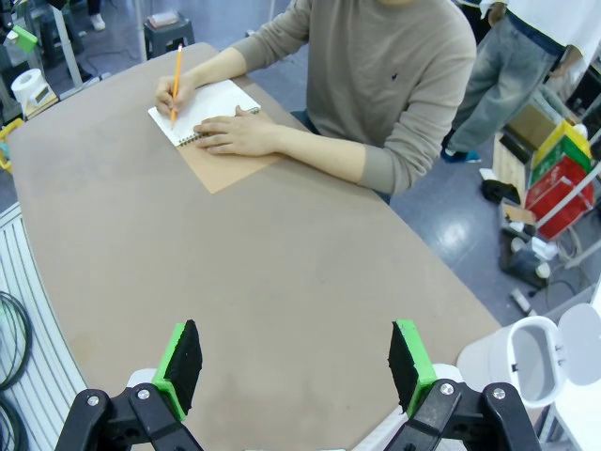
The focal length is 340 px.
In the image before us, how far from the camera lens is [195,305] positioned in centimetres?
48.5

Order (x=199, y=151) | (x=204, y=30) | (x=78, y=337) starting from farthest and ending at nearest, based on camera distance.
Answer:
(x=204, y=30) > (x=199, y=151) > (x=78, y=337)

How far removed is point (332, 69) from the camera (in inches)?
28.27

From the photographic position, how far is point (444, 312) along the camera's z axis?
0.538 m

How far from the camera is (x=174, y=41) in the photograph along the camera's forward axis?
1.807 meters

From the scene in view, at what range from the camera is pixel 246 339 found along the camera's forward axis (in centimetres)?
47.3

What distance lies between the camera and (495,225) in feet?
6.006

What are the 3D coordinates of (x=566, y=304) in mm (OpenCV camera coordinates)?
(1324, 348, 1314)

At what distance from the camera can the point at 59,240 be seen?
0.493 m

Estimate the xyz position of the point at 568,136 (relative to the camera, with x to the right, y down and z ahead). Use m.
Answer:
(2.085, -0.769, 2.002)

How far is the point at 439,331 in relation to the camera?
0.520 metres

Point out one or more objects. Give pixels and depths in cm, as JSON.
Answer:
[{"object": "notebook", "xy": [201, 108], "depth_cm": 68.5}]

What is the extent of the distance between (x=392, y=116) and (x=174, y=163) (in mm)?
456

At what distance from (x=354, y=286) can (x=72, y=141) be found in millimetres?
646

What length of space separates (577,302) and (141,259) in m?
1.785

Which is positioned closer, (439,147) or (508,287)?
(439,147)

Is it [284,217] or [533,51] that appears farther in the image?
[533,51]

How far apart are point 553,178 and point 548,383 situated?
5.974 feet
